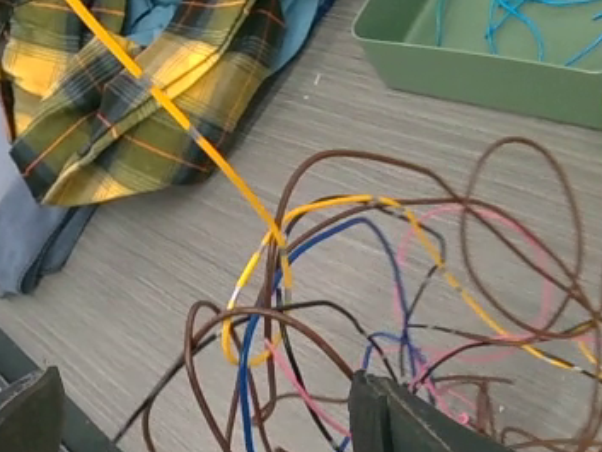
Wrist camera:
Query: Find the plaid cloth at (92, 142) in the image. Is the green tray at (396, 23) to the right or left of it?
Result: Right.
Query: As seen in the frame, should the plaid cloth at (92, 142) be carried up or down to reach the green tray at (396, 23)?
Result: Up.
